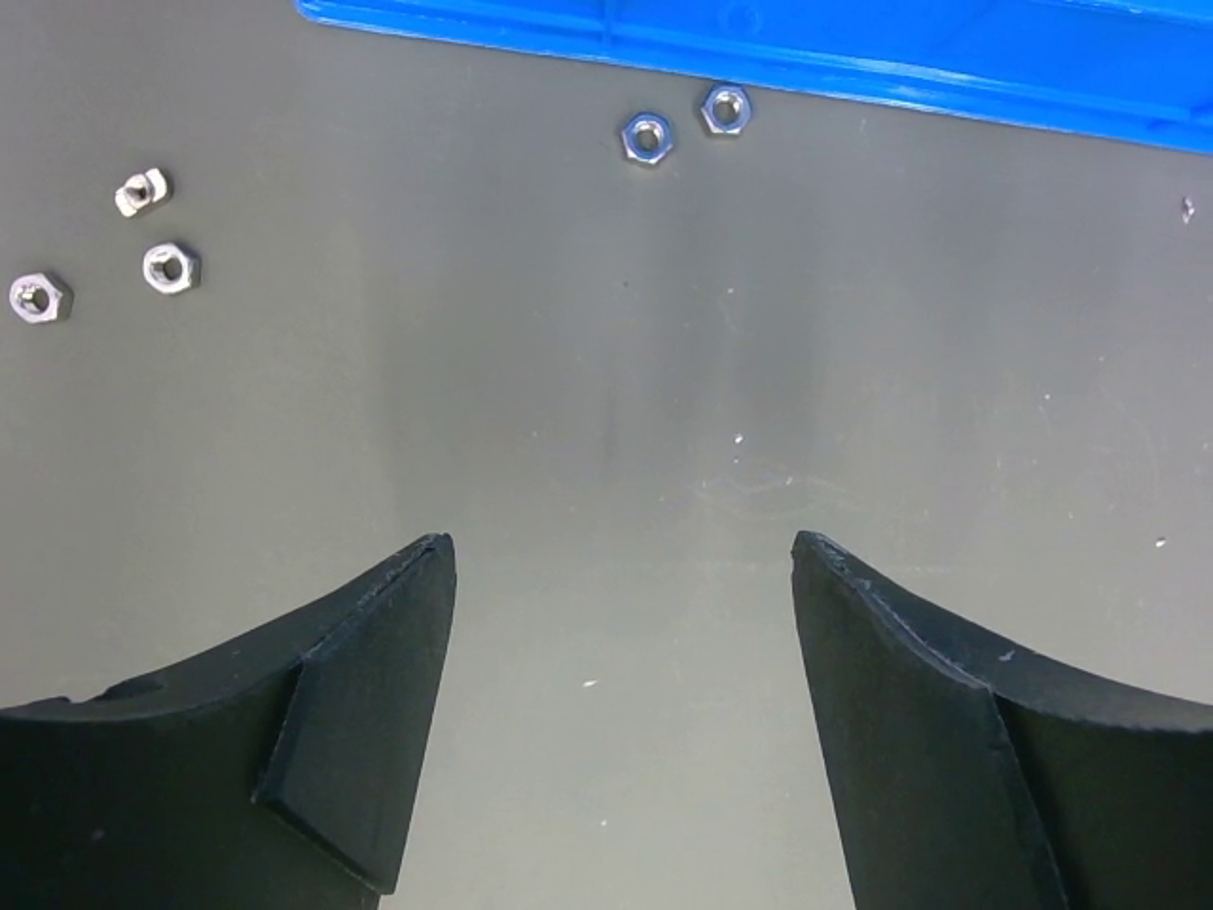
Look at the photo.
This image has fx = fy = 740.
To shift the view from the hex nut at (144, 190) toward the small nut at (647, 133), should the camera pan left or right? right
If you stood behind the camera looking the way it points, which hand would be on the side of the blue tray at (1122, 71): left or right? right
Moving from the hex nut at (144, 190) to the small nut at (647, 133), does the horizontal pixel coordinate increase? yes
